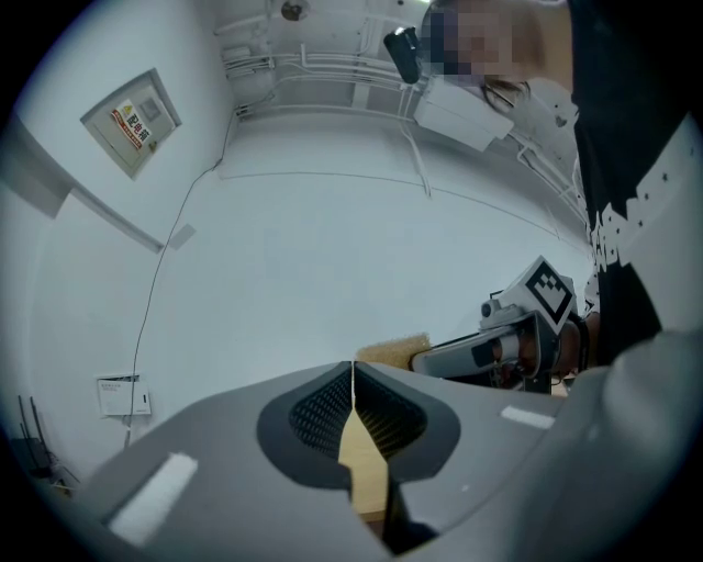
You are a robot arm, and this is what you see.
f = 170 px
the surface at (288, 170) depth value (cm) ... 102.7
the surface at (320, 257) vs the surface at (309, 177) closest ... surface at (320, 257)
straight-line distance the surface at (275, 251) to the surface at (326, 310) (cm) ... 42.9
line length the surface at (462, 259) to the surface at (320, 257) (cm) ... 90.6
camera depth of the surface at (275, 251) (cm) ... 85.7
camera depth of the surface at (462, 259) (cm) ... 96.1
